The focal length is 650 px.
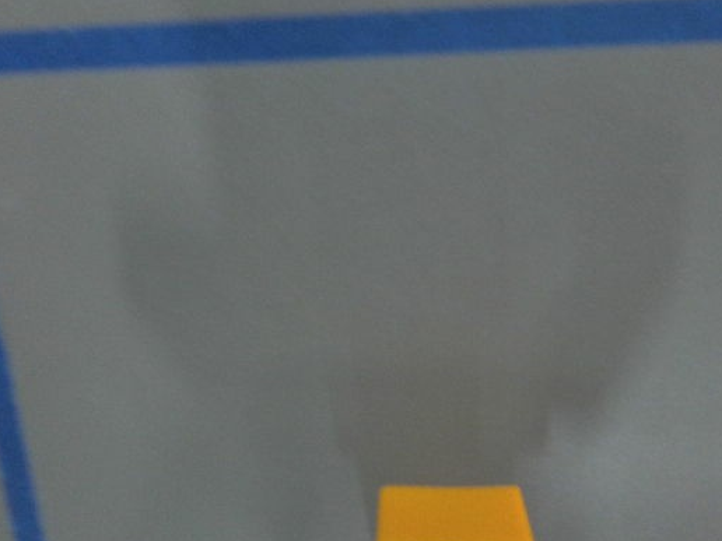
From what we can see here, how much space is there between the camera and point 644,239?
6.38 inches

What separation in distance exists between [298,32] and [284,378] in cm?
9.1

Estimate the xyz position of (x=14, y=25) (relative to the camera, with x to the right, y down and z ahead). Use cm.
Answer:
(-8.8, -6.2, 16.9)

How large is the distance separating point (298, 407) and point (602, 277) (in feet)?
0.29

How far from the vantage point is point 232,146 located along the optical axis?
6.66 inches

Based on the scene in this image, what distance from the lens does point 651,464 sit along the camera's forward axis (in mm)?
175

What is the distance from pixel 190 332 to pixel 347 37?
0.09 metres

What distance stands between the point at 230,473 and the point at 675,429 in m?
0.13

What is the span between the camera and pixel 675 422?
0.563 ft

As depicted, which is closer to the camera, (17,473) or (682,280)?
(682,280)

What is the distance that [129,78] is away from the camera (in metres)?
0.17

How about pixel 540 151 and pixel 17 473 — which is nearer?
pixel 540 151

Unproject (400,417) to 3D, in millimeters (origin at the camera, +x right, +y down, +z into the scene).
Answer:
(11, 41, 180)

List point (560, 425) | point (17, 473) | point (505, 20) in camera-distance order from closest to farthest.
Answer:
point (505, 20) → point (560, 425) → point (17, 473)

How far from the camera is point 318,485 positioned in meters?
0.19

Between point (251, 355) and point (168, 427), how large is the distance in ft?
0.11

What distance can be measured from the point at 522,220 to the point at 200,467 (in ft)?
0.38

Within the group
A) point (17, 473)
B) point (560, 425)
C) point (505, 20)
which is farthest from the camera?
point (17, 473)

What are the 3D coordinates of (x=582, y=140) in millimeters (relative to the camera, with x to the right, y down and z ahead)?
(55, -32, 158)

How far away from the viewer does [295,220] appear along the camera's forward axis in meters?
0.17

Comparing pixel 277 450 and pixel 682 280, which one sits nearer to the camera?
pixel 682 280

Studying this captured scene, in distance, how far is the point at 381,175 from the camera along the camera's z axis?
0.17 m

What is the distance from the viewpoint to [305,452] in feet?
0.61
